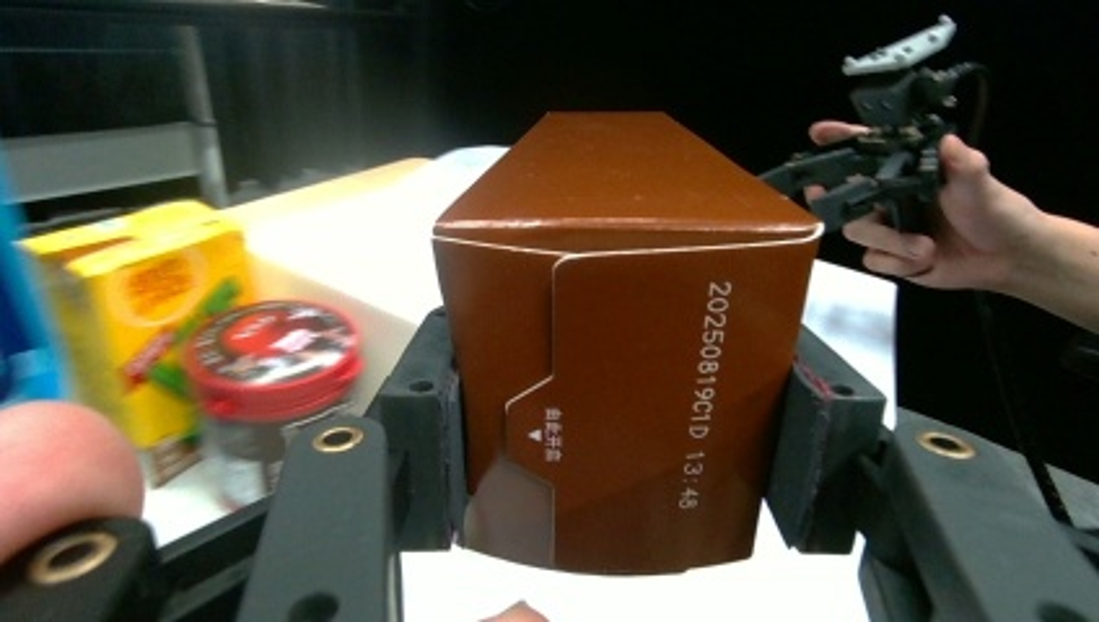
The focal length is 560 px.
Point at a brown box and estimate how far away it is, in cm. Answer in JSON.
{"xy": [623, 252], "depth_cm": 7.0}
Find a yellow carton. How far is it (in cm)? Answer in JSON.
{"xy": [143, 273], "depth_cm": 20.8}
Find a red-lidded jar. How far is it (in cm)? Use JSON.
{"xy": [273, 361], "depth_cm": 21.4}
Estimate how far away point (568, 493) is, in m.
0.085
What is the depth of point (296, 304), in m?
0.248
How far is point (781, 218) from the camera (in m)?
0.070
